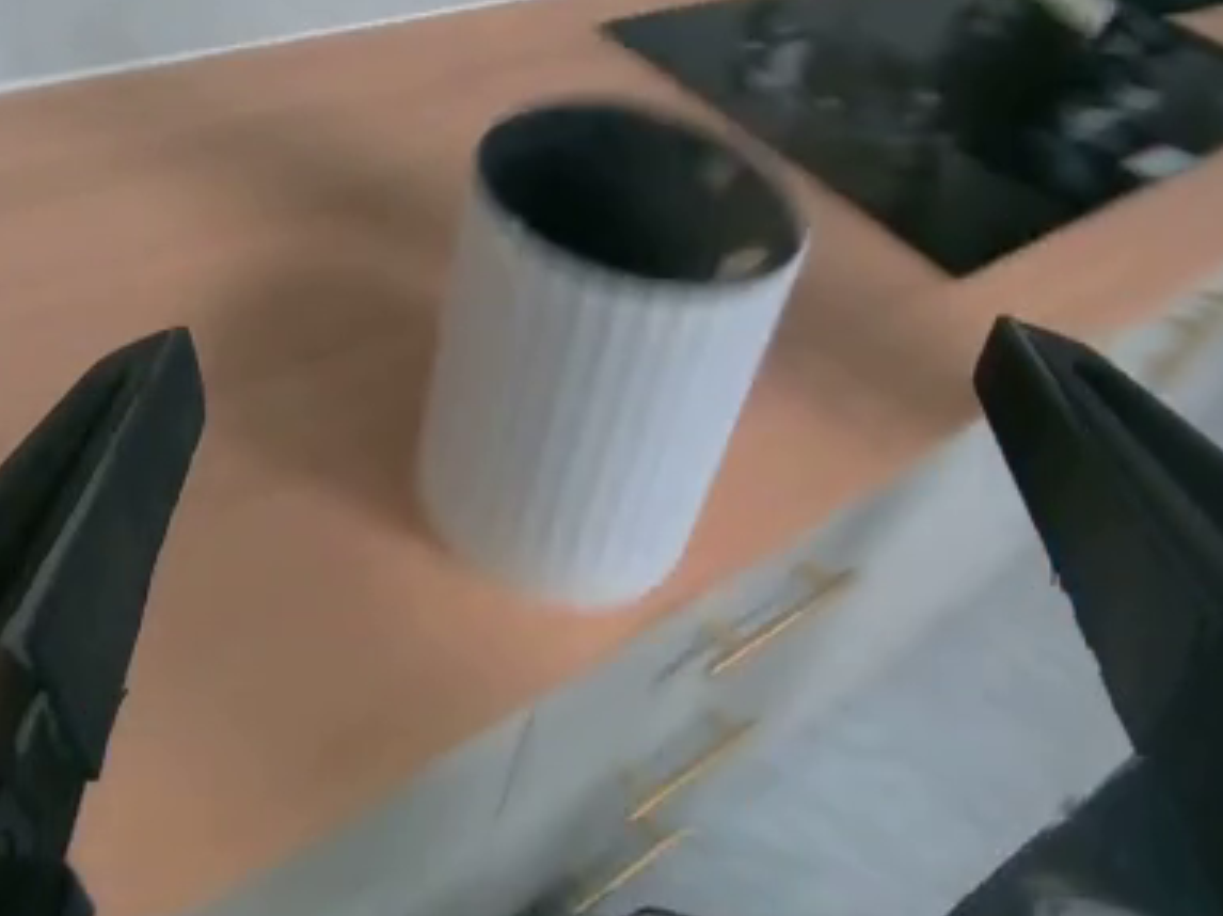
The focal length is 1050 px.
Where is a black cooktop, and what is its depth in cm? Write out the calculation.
Position in the image: (830, 62)
Edge pixels: (632, 16), (1158, 178)
Apparent size = √((1158 - 632)² + (178 - 16)²) = 550 px
Physical size ≈ 46.5 cm
Distance from the camera = focal length × physical size / apparent size = 1050 × 46.5 / 550 = 88.8 cm
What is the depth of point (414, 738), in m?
0.437
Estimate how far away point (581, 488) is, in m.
0.441
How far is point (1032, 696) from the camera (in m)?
1.323
